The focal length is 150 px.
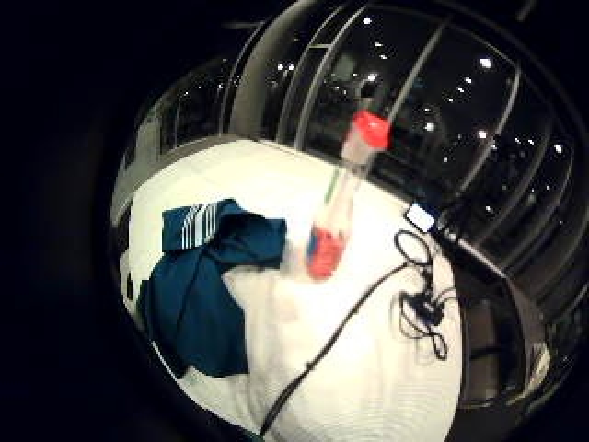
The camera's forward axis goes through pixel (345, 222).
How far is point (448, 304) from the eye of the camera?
0.317 metres

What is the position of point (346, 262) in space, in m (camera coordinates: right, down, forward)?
(0.003, 0.089, 0.334)

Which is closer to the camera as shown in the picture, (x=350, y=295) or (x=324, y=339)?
(x=324, y=339)

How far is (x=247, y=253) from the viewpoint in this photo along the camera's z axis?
0.238 metres

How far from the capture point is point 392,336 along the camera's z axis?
22.8cm

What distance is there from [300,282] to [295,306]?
0.049m

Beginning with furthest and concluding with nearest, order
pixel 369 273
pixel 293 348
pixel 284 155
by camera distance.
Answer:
1. pixel 284 155
2. pixel 369 273
3. pixel 293 348

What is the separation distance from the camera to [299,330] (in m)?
0.195

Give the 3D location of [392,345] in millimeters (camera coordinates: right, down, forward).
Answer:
(90, 231, 212)

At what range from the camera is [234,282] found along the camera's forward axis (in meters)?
0.211

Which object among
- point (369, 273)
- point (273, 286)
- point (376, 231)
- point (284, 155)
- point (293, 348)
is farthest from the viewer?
point (284, 155)

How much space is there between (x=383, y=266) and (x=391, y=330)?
161 millimetres

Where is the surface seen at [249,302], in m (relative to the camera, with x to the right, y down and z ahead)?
(-0.162, 0.135, 0.197)

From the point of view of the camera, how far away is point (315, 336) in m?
0.197

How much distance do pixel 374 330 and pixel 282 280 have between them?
7.73 inches

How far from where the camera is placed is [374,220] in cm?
49.8

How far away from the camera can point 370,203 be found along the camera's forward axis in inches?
22.88

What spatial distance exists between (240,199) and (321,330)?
15.26 inches

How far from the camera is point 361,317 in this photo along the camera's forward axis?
247 mm

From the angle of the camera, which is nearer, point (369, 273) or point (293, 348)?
point (293, 348)

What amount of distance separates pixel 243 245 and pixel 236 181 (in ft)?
1.036

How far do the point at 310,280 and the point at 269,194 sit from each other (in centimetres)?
29.9

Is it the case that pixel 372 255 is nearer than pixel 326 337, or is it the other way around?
pixel 326 337
